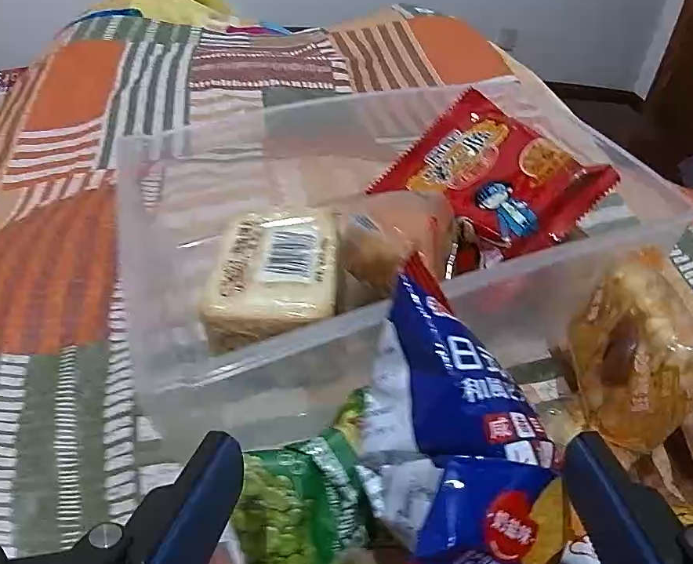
Which of these is closer to the viewer: the blue biscuit bag at pixel (452, 423) or the puffed rice cake pack at pixel (640, 352)?

The blue biscuit bag

How far is the pale wrapped cake at pixel (272, 274) from the red snack bag at pixel (499, 172)?

0.122 metres

checking depth order, the pale wrapped cake at pixel (272, 274) or the red snack bag at pixel (499, 172) nearer the camera?

The pale wrapped cake

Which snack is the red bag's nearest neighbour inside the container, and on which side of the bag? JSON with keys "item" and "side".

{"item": "brownish wrapped snack", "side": "left"}

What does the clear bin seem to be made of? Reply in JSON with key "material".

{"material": "plastic"}

What distance separates the green pea bag at pixel (295, 509) from the camera?

0.143 metres

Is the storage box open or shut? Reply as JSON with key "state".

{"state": "open"}

